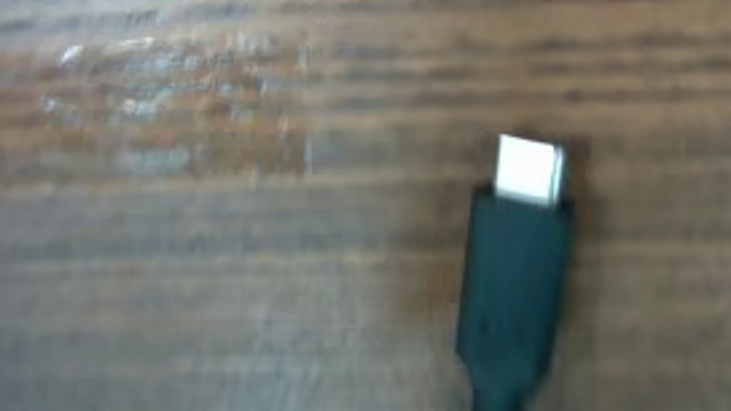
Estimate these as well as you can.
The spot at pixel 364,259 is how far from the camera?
4.4 in
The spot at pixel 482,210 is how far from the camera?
4.0 in
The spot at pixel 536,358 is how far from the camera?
4.2 in
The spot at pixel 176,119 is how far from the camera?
4.3 in
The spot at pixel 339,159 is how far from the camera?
4.2 in
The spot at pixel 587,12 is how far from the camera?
3.7 in
